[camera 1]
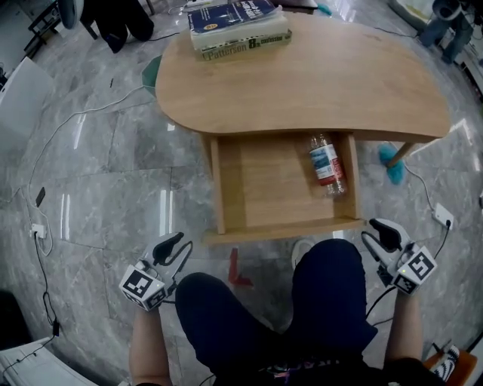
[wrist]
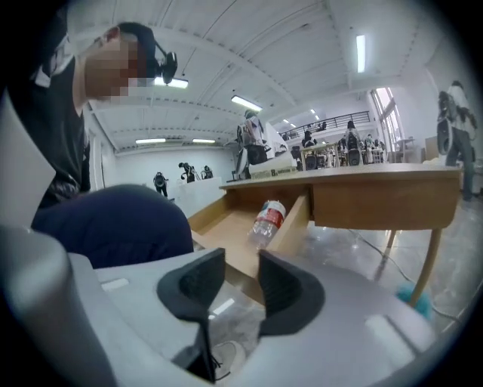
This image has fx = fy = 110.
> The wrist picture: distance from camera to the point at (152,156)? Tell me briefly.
Estimated at 4.20 m.
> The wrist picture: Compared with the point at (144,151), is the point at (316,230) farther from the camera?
no
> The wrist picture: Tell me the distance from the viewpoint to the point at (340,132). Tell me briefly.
Maybe 6.17 m.
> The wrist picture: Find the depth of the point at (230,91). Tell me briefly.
Roughly 2.58 m.
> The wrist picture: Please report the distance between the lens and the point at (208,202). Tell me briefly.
Around 2.62 m.
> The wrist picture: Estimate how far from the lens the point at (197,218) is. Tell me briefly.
About 0.39 m from the camera.
